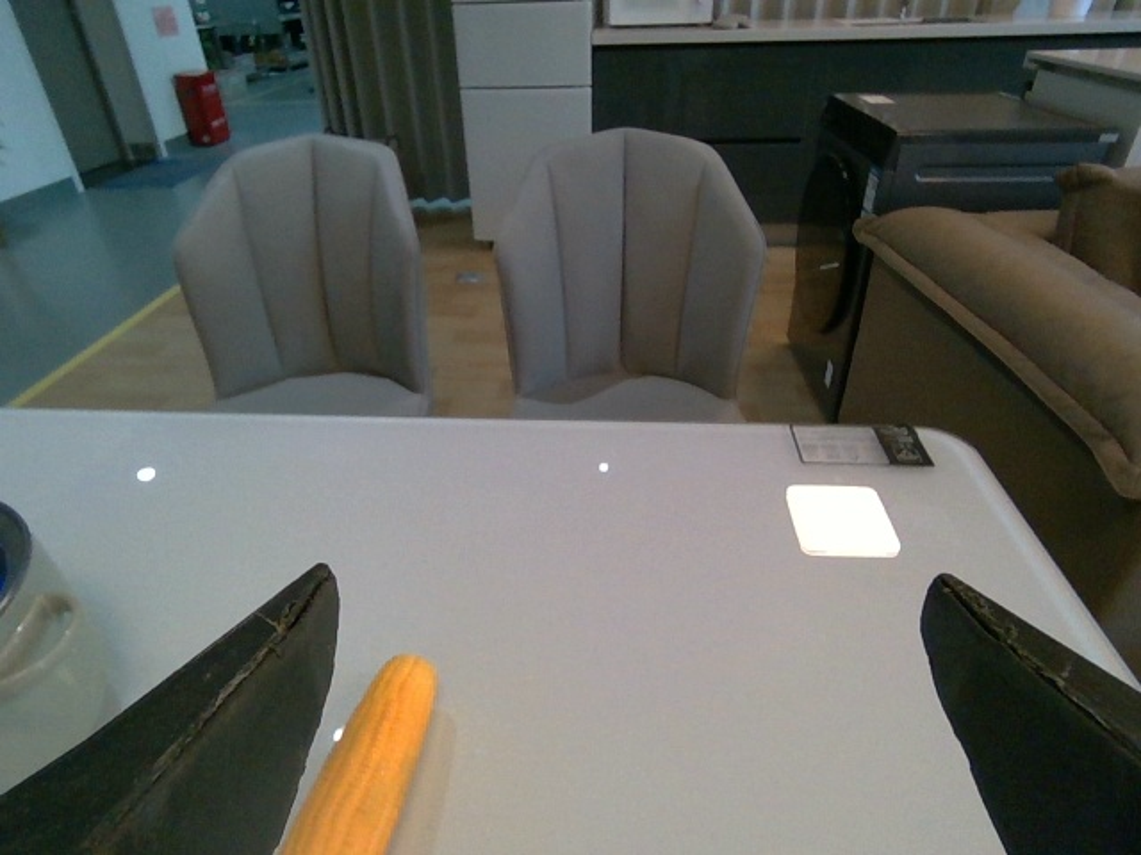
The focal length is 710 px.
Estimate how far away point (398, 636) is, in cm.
53.8
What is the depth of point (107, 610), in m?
0.567
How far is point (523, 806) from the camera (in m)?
0.423
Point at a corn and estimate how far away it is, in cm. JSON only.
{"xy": [350, 811], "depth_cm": 36.5}
